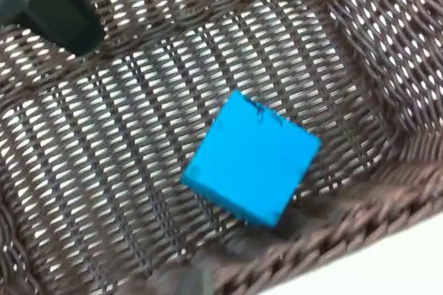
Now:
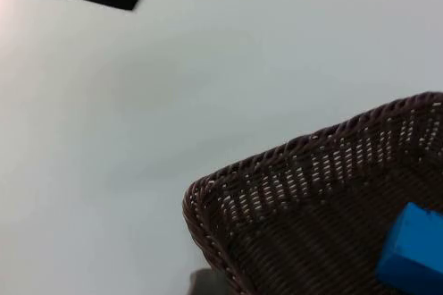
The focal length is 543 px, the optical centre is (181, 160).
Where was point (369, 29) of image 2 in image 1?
out of view
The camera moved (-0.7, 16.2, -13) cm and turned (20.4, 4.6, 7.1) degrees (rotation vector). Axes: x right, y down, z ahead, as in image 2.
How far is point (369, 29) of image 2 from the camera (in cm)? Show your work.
Same point in image 1: out of view, so can't triangulate
Depth ≈ 69.0 cm
